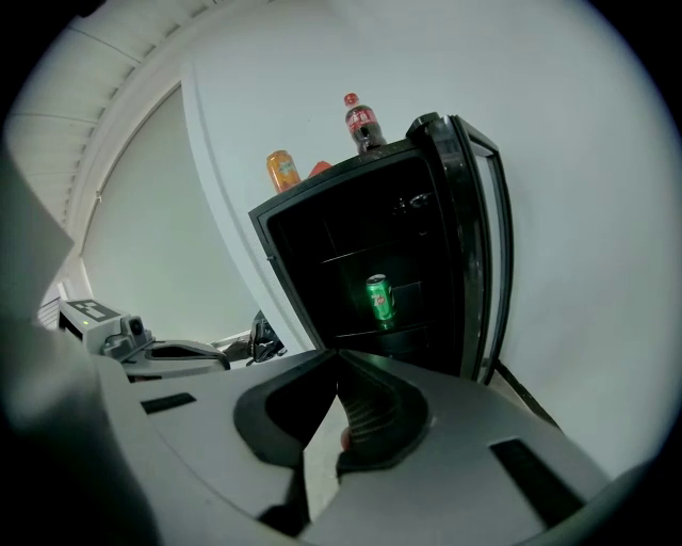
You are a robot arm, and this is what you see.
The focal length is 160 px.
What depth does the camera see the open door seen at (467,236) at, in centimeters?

20.4

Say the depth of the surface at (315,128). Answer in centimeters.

50.4

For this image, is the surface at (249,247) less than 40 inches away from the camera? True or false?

True.

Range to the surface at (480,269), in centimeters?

20.4

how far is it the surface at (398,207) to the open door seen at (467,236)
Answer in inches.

5.8

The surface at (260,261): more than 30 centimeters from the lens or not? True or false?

True.

